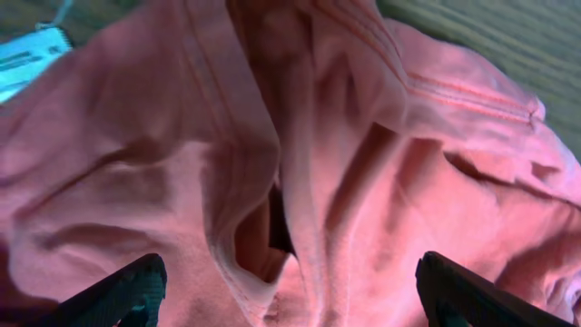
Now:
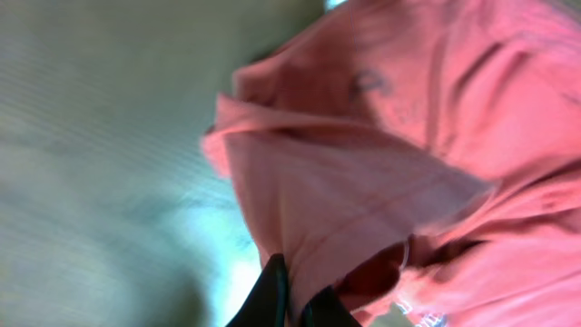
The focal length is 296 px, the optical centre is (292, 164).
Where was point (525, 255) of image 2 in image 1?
out of view
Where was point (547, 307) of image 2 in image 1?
out of view
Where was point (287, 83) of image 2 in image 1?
out of view
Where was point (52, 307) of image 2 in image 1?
out of view
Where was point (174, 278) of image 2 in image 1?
out of view
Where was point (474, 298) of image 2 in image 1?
out of view
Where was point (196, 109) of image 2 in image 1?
out of view
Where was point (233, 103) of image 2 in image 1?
out of view
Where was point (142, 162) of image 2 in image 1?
out of view
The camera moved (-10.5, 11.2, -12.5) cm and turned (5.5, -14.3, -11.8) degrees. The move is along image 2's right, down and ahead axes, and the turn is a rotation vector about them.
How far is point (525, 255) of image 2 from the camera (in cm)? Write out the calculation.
Same point in image 1: out of view, so can't triangulate
Depth ≈ 28.0 cm
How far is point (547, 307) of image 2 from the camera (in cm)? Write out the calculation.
Same point in image 1: out of view, so can't triangulate
Depth ≈ 29.0 cm
